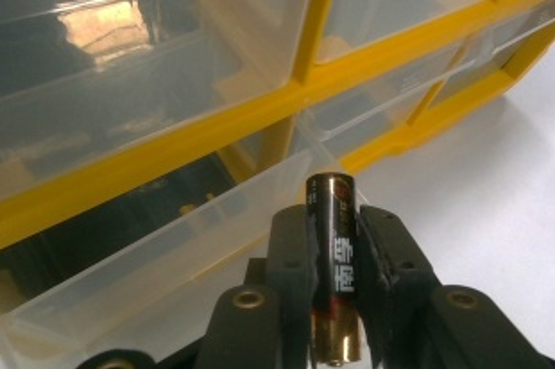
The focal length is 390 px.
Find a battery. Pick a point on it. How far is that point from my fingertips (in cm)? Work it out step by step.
Where the fingertips would meet: pixel (328, 241), depth ≈ 11.4 cm
Battery: pixel (330, 190), depth ≈ 9.2 cm
Forward = object depth − fingertip depth = 9.2 − 11.4 = -2.2 cm
Right of the fingertips ≈ -0.1 cm
Down from the fingertips ≈ -1.3 cm
Total distance = √(forward² + right² + down²) = √((-2.2)² + (-0.1)² + (-1.3)²) = 2.6 cm
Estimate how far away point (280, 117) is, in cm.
14.4
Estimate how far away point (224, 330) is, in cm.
6.2
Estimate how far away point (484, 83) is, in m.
0.308
